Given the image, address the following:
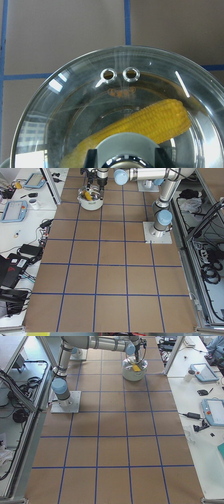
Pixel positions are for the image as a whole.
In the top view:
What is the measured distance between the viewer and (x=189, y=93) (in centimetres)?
21.9

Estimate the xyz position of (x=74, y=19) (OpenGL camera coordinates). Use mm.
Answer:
(-72, 123, -367)

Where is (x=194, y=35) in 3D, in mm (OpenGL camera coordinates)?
(144, 86, -338)

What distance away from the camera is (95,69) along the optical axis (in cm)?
23.2

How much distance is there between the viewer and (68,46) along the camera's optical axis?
0.360 m

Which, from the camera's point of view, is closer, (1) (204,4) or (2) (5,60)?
(1) (204,4)

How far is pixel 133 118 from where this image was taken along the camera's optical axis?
0.790ft

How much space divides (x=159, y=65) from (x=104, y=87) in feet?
0.256

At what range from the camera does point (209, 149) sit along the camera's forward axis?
22.2 centimetres

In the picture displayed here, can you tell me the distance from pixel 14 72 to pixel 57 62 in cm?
8.6

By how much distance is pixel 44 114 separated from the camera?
0.219m

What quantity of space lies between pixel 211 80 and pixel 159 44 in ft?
0.521

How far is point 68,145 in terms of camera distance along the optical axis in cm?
25.1

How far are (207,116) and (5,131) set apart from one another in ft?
1.100

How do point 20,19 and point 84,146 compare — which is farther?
point 20,19

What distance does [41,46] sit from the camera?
0.366 metres

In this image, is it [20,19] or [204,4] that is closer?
[204,4]
